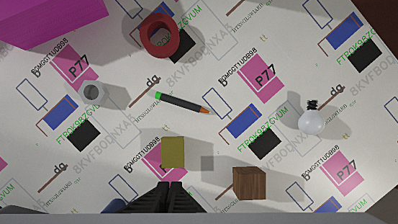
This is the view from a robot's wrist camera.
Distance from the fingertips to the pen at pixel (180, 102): 166 mm.
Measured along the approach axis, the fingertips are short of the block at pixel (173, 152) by 140 mm.
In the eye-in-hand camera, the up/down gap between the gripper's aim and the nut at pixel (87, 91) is 81 mm up.
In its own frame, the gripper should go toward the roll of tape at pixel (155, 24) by 32 mm left and 169 mm up.
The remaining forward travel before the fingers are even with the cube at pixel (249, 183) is 125 mm.
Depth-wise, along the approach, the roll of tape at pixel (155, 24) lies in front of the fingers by 154 mm.
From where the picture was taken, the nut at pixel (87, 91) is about 260 mm away.
